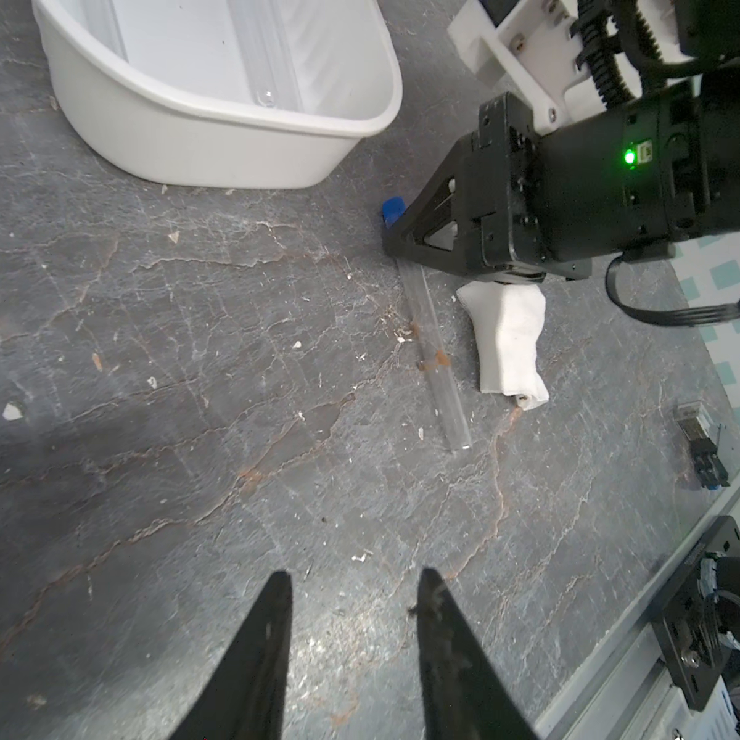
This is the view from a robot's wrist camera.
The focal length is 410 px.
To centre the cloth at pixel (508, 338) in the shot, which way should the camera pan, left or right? right
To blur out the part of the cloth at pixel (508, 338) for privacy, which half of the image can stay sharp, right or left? left
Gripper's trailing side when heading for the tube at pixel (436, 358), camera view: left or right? left
